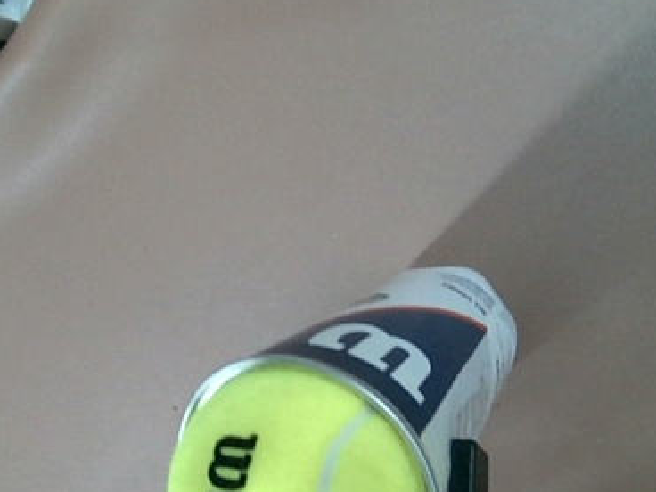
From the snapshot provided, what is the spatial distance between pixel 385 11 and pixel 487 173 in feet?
0.310

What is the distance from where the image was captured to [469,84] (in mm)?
350

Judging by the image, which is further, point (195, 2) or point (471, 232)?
point (195, 2)

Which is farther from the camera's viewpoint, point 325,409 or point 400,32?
point 400,32

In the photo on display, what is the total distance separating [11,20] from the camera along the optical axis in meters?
0.403

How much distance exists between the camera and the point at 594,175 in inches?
13.42

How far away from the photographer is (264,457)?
0.153 metres

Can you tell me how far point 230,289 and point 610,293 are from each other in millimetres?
200

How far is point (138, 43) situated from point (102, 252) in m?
0.123

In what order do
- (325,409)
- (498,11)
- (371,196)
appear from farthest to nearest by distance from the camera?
(371,196) → (498,11) → (325,409)

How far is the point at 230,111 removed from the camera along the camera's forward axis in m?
0.384

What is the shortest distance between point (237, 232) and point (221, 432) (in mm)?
239

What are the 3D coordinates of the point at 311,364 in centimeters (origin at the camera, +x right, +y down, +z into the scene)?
(-0.4, 3.0, 17.3)

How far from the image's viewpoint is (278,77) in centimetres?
37.4

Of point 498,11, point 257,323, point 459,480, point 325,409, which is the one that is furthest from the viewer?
point 257,323

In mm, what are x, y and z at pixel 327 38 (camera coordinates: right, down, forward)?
(-1, -105, 366)

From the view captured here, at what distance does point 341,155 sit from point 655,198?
0.496ft

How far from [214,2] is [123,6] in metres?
0.055

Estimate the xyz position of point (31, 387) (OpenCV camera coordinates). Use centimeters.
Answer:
(-20.0, 9.5, 44.3)

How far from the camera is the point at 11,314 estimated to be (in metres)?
0.439

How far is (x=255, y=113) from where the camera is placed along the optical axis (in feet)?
1.246

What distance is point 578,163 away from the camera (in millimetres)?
342

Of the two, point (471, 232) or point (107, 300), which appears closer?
point (471, 232)
